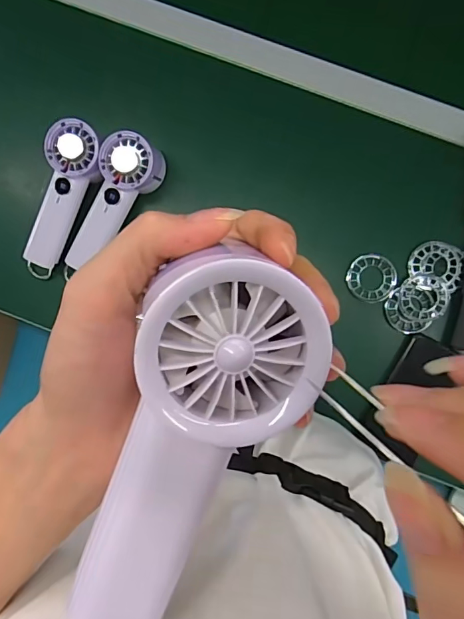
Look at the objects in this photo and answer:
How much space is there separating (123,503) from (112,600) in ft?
0.14

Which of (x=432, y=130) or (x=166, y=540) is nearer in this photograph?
(x=166, y=540)

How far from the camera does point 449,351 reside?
0.56 m

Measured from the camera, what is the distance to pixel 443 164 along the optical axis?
567 mm

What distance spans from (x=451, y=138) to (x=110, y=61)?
441mm

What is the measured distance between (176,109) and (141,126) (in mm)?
50

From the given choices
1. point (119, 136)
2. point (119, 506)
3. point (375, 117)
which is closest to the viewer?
point (119, 506)

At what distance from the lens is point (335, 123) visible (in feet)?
1.92

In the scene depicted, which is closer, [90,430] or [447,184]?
[90,430]

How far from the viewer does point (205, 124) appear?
0.60 metres

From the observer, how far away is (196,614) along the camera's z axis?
0.726 feet

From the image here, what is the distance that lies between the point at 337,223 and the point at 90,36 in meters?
0.41

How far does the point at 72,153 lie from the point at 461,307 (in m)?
0.50

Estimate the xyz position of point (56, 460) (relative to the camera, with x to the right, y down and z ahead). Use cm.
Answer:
(-7.3, 6.3, 19.4)

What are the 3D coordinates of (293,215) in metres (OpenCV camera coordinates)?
(0.081, -0.123, 0.612)

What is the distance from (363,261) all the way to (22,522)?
1.550 ft

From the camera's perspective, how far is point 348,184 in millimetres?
593

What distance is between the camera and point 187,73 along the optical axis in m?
0.59

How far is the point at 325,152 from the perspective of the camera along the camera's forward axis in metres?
0.59

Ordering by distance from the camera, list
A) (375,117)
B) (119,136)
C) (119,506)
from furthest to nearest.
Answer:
(375,117)
(119,136)
(119,506)

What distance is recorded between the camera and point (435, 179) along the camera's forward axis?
0.57m

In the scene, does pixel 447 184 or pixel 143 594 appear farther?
pixel 447 184

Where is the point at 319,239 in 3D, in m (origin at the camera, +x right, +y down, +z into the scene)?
(0.114, -0.091, 0.605)
